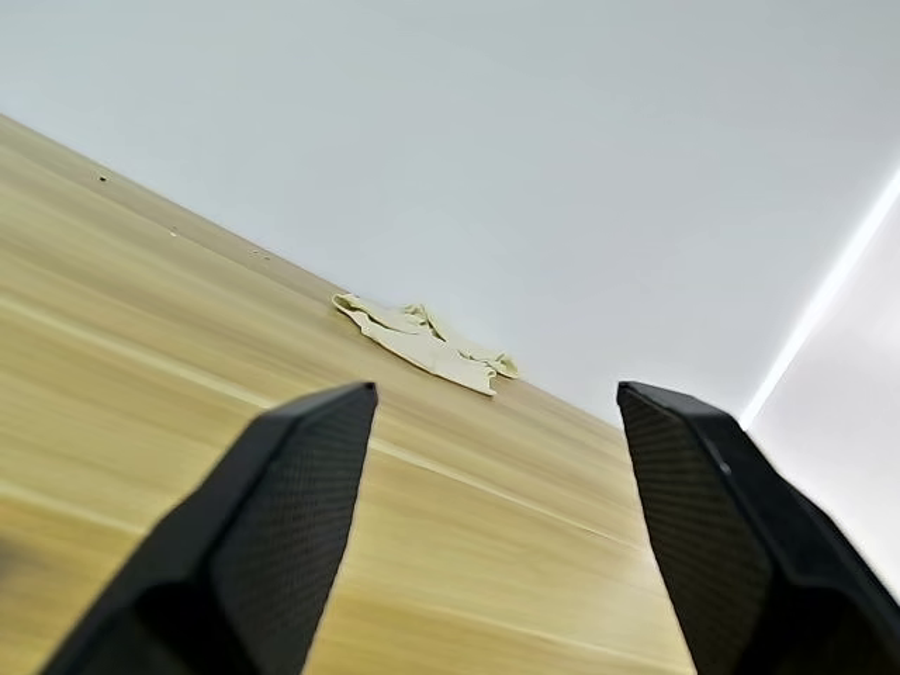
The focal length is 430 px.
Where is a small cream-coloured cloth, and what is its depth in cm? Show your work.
Pixel: (411, 331)
Edge pixels: (346, 294), (493, 377)
Span in pixels = √((493 - 346)² + (377 - 294)²) = 169 px
Actual span ≈ 23.3 cm
Distance from the camera = focal length · actual span / span in pixels = 430 · 23.3 / 169 = 59.3 cm
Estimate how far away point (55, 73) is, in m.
0.44
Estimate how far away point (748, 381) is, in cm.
78.5
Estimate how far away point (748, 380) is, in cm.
78.4
